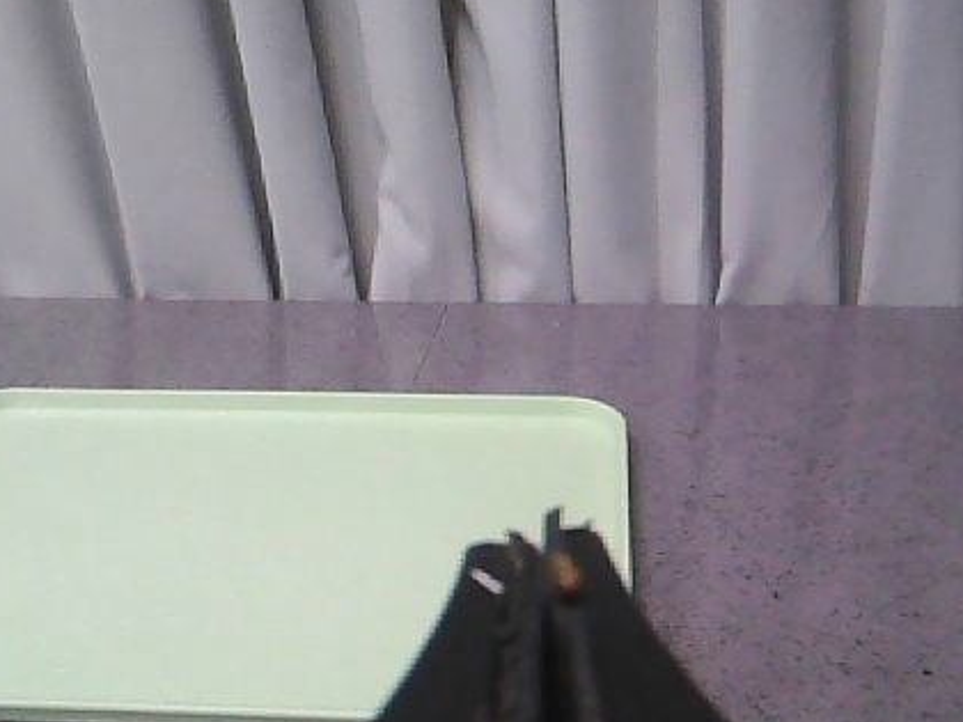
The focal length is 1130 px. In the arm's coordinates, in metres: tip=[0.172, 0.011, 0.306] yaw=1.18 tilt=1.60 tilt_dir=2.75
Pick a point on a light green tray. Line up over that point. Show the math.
Light green tray: pixel (56, 558)
Going straight down, the gripper lands: below the image
Gap right in the image ≈ -0.216 m
Gap up in the image ≈ 0.331 m
Image right, in the arm's axes = (cos(yaw), sin(yaw)) = (cos(1.18), sin(1.18)) = (0.381, 0.925)
Image up, in the arm's axes = (-sin(yaw), cos(yaw)) = (-0.925, 0.381)
Move = gap right × image right + gap up × image up = -0.216 × (0.381, 0.925) + 0.331 × (-0.925, 0.381) = (-0.388, -0.074) m
Goal = tip + move = (0.172, 0.011) + (-0.388, -0.074) = (-0.216, -0.063) m
Length of the move = √((-0.388)² + (-0.074)²) = 0.395 m
Lined up to begin with (within 0.02 m)? 0.395 ≥ 0.02, so no
